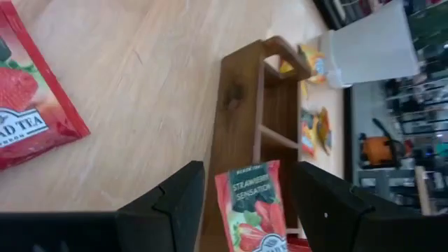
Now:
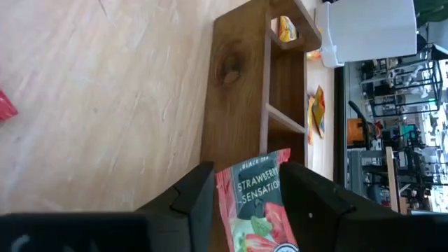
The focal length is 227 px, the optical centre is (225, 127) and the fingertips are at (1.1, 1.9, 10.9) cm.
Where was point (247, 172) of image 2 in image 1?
[241, 177]
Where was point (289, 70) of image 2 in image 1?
[286, 96]
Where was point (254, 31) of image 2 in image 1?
[250, 69]
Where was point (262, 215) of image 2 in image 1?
[253, 210]
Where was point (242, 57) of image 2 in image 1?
[242, 88]
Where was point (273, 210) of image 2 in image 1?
[262, 207]
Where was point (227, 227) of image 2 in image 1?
[225, 216]
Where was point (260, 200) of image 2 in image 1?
[252, 198]
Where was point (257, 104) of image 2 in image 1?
[252, 125]
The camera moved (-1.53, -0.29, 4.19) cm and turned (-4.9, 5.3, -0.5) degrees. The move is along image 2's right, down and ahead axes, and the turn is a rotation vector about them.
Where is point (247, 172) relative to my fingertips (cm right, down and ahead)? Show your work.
In image 1: (241, 177)
Lens distortion: small
Without the rotation = (241, 177) rotated by (4.9, -5.3, 0.5) degrees = (220, 157)
Parallax in x = 220 − 247 = -27 px
Pixels from centre = 220 − 225 = -5 px
Depth = (focal length × move right − pixels from centre × move ahead) / parallax = (227 × (-1.53) − (-5) × 4.19) / (-27) = (-347.31 − (-20.95)) / (-27) = -326.36 / (-27) = 12.1 cm
Right of the camera = (x − centre x) × depth / focal length = (247 − 225) × 12.1 / 227 = 1.2 cm
Down from the camera = (y − centre y) × depth / focal length = (172 − 127) × 12.1 / 227 = 2.4 cm
From the fingertips = (right, down, depth) − fingertips = (1.2, 2.4, 12.1) − (1.1, 1.9, 10.9) = (0.1, 0.5, 1.2) cm
Between the fingers? maybe
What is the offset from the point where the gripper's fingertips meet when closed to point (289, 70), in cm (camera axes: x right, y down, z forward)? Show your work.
In image 1: (286, 96)
Lens distortion: small
Without the rotation = (286, 96) rotated by (4.9, -5.3, 0.5) degrees = (265, 77)
Parallax in x = 265 − 289 = -24 px
Pixels from centre = 265 − 225 = 40 px
Depth = (focal length × move right − pixels from centre × move ahead) / parallax = (227 × (-1.53) − 40 × 4.19) / (-24) = (-347.31 − 167.6) / (-24) = -514.91 / (-24) = 21.5 cm
Right of the camera = (x − centre x) × depth / focal length = (289 − 225) × 21.5 / 227 = 6.1 cm
Down from the camera = (y − centre y) × depth / focal length = (70 − 127) × 21.5 / 227 = -5.4 cm
From the fingertips = (right, down, depth) − fingertips = (6.1, -5.4, 21.5) − (1.1, 1.9, 10.9) = (5.0, -7.3, 10.6) cm
Between the fingers? no
